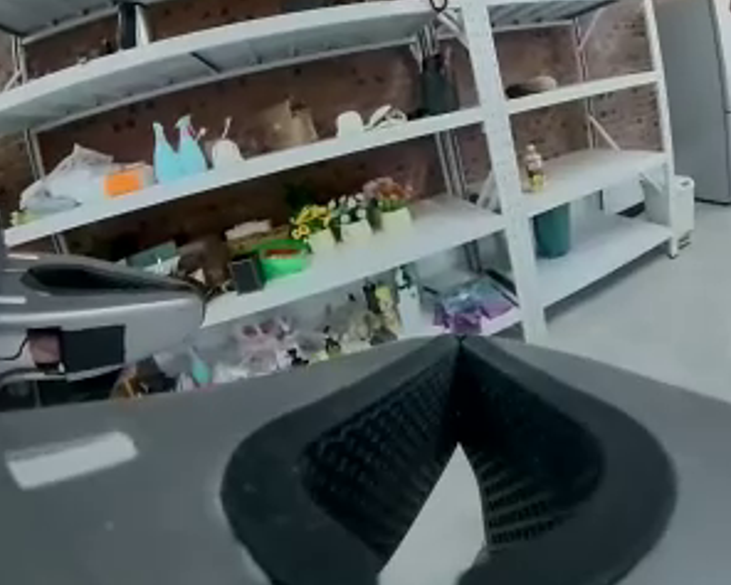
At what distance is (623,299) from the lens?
1435 mm

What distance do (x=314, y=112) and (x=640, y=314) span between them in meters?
1.69

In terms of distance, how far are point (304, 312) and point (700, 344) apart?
1.67 m

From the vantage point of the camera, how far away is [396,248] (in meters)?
1.28

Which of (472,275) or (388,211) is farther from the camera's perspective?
(472,275)

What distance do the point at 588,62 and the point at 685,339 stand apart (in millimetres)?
1679

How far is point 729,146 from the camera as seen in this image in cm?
143.8

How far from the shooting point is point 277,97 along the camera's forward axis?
5.040ft

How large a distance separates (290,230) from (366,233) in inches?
11.43

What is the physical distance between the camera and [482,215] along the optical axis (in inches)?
51.27

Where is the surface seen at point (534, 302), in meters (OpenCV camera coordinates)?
(0.652, 0.064, 1.397)

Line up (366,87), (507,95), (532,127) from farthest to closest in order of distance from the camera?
(532,127) > (366,87) > (507,95)

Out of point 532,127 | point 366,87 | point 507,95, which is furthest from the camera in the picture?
point 532,127

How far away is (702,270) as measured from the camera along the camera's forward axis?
1.34 m

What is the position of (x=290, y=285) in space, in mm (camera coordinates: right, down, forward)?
(-240, -20, 1248)

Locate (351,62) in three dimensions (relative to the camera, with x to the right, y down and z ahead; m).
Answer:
(-0.107, -1.022, 1.505)

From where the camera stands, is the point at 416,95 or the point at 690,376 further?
the point at 416,95

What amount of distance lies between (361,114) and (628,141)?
1775mm

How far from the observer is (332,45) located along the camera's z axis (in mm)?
1315

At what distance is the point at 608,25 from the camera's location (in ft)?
5.14

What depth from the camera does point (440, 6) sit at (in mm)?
911

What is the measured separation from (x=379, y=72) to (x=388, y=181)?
1.848 ft
